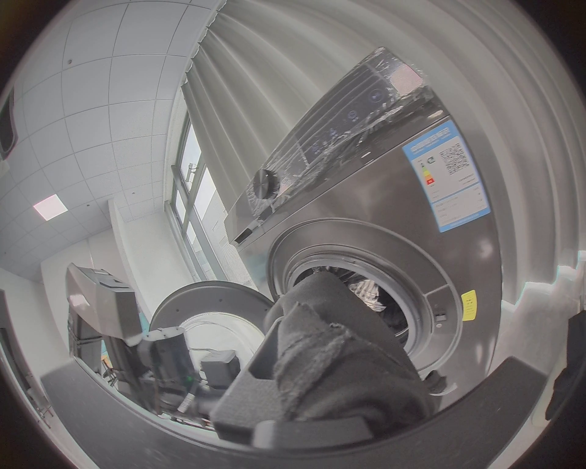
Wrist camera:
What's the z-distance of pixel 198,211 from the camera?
Approx. 241.4 centimetres
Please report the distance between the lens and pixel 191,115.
Approx. 115.1 centimetres
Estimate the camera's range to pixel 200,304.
Approx. 36.7 centimetres
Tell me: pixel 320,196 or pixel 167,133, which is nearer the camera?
Pixel 320,196
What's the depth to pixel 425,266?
Approx. 17.2 centimetres
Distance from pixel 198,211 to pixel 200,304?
Approx. 252.3 centimetres
